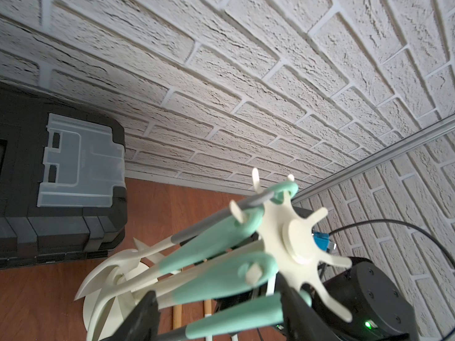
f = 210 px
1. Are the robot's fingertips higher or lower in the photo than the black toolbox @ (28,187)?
Lower
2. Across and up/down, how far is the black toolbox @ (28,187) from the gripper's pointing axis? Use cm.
Left by 23 cm; down by 3 cm
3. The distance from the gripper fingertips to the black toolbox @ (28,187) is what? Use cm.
Approximately 28 cm
